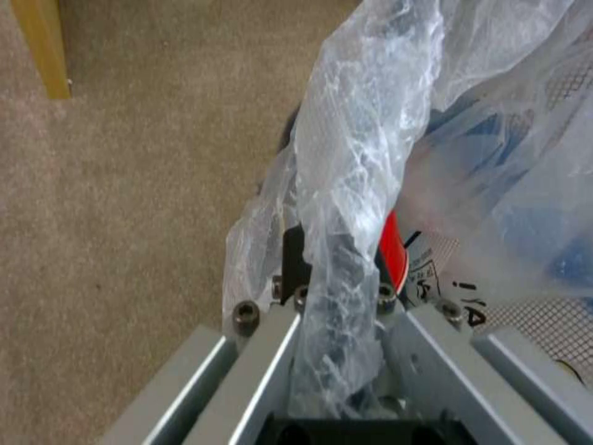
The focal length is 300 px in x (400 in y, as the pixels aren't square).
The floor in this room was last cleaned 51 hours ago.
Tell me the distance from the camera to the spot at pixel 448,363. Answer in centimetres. Approx. 7.1 centimetres
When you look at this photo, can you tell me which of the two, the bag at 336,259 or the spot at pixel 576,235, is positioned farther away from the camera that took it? The spot at pixel 576,235
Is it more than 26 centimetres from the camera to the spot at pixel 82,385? Yes
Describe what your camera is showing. My gripper is around a strip of crumpled clear plastic above a brown carpet, with more plastic, a red object and some mesh on the right.
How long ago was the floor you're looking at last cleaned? 51 hours ago
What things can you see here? Clear plastic, carpet, a red object, printed white material, mesh
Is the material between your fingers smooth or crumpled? It is crumpled and bunched up.
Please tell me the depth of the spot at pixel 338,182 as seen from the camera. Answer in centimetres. Approx. 10.2 centimetres
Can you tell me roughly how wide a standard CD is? About 12 cm
